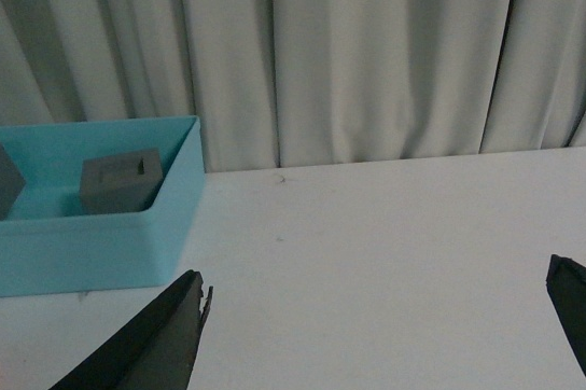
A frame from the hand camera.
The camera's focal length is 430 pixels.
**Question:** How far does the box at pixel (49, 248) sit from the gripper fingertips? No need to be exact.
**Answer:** 420 mm

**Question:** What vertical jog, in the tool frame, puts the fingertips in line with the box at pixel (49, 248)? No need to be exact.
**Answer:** 197 mm down

